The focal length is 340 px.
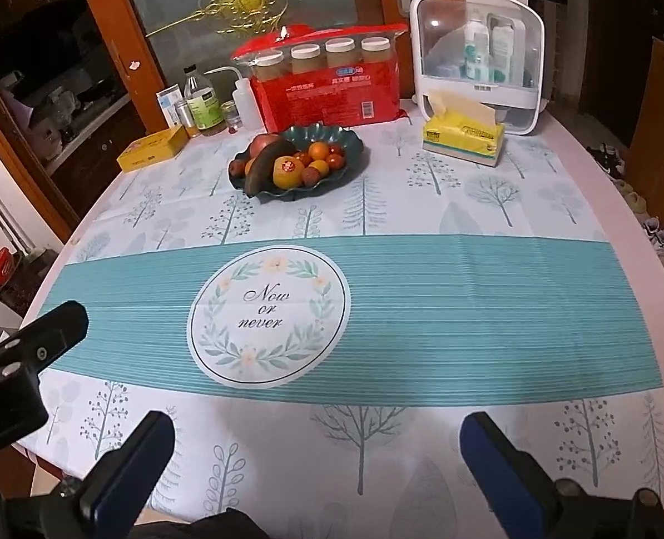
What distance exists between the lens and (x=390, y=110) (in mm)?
658

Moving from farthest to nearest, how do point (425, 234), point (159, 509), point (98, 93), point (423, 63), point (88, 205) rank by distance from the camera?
point (98, 93)
point (88, 205)
point (423, 63)
point (425, 234)
point (159, 509)

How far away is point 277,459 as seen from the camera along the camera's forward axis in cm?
27.7

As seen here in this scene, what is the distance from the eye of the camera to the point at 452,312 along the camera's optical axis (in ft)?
1.168

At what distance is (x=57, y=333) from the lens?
0.101m

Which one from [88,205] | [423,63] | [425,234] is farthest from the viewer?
[88,205]

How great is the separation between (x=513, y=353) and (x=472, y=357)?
4.7 cm

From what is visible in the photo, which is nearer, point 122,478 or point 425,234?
point 122,478

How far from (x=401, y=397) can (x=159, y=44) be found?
99.1 cm

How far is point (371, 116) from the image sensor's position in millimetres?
666

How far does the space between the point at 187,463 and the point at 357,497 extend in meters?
0.176

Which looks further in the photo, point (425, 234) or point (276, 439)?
point (425, 234)

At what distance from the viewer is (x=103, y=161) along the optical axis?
58.45 inches

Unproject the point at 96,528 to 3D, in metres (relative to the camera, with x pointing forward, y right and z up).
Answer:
(0.050, -0.058, -0.061)

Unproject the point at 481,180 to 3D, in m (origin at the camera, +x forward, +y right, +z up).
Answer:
(0.506, 0.242, 0.151)

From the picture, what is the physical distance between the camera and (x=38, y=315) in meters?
0.478

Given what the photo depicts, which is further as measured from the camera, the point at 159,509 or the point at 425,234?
the point at 425,234

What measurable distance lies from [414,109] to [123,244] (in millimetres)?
678

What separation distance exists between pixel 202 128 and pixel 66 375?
0.661 meters

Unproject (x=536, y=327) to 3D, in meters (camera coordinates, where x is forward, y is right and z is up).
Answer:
(0.326, 0.229, -0.057)

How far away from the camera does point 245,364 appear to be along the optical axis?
1.150 feet

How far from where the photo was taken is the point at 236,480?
26.6 centimetres

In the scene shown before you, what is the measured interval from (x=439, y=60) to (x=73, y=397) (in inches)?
34.02
